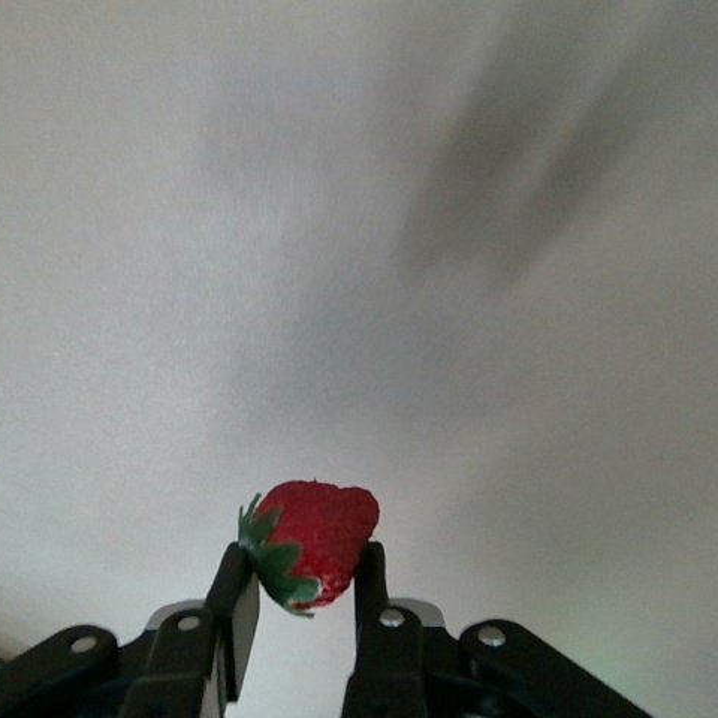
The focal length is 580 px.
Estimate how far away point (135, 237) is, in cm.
23.0
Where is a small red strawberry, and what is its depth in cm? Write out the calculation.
Position in the image: (304, 537)
Edge pixels: (256, 570), (376, 502)
Apparent span = sqrt((376 - 256)^2 + (570 - 502)^2) = 138 px
Actual span ≈ 3.7 cm
Distance from the camera = focal length * actual span / apparent span = 580 * 3.7 / 138 = 15.6 cm
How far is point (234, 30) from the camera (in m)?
0.179
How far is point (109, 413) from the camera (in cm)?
29.5
